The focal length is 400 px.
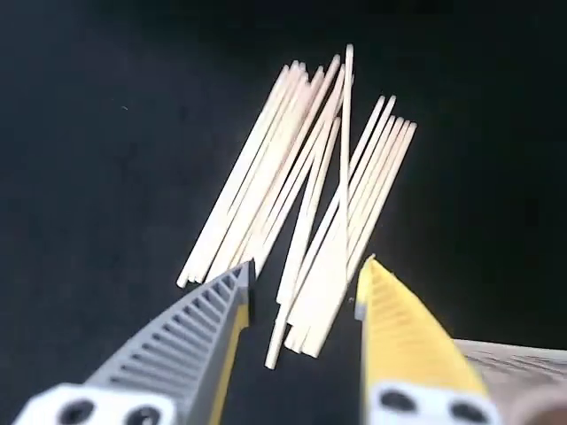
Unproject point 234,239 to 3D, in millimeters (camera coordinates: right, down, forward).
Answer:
(-29, 24, 297)

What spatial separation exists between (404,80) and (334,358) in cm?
21.9

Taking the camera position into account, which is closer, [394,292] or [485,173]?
[394,292]

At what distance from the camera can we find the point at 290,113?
318 millimetres

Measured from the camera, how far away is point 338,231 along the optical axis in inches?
11.65

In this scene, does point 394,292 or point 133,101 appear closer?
point 394,292

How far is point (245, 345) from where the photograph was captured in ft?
0.94

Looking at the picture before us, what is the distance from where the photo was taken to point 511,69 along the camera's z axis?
0.32 m

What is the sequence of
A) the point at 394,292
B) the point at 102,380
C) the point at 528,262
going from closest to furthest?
1. the point at 102,380
2. the point at 394,292
3. the point at 528,262

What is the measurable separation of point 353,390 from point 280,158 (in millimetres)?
174

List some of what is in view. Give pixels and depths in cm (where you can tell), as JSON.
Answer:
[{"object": "chopsticks", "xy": [306, 190], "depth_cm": 30.5}, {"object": "basket", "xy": [518, 358]}]

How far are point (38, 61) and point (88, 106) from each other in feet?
0.21

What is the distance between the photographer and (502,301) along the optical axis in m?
0.28

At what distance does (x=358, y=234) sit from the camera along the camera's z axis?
0.29 metres

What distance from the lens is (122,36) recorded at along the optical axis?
342 mm

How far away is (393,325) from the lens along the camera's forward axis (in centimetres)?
10.1

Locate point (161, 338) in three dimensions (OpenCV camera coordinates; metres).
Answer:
(-0.026, 0.031, 0.095)

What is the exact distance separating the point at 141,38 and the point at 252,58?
96 mm
